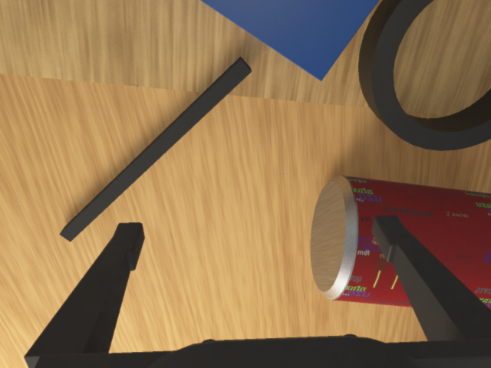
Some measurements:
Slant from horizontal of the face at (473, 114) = 90°
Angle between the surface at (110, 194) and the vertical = 90°
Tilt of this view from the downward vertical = 28°
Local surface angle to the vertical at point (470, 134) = 90°
